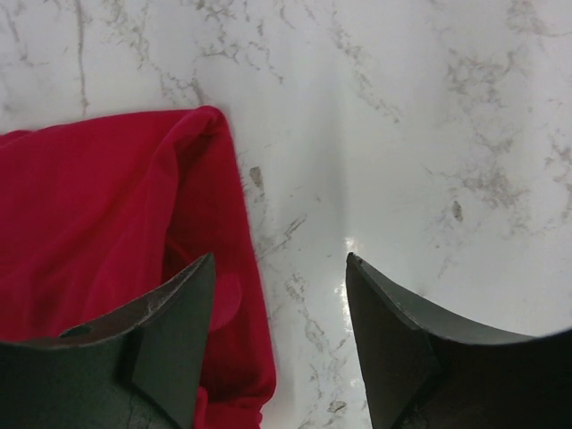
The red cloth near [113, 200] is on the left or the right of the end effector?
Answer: left
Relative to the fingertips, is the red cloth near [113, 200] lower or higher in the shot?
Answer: higher
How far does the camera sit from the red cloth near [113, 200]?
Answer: 20.5 centimeters
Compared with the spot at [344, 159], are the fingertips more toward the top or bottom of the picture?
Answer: bottom
